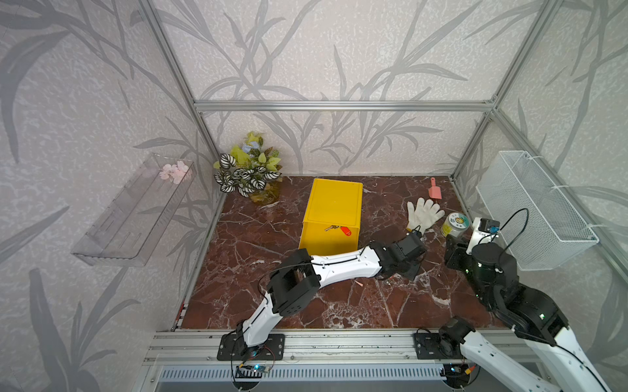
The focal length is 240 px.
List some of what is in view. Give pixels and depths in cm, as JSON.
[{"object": "pink plastic scoop", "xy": [435, 193], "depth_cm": 113.2}]
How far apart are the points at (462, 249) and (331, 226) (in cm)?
42.1
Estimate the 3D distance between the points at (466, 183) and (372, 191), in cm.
47.4
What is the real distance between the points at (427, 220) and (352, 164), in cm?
44.5
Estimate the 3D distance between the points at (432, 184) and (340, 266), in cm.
85.2
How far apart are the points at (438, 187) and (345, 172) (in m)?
0.458
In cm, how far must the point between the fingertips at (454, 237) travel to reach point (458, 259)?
10.4
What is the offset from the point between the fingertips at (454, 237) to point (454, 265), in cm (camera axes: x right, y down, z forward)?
-4.2, 5.3, -8.1
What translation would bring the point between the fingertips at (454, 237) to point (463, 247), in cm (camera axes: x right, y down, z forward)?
-3.2, 0.6, -10.1
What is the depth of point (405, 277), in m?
0.734
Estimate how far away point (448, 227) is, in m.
0.965
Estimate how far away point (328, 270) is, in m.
0.511
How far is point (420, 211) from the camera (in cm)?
108.5
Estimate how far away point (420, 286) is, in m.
0.879
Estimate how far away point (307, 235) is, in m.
0.835
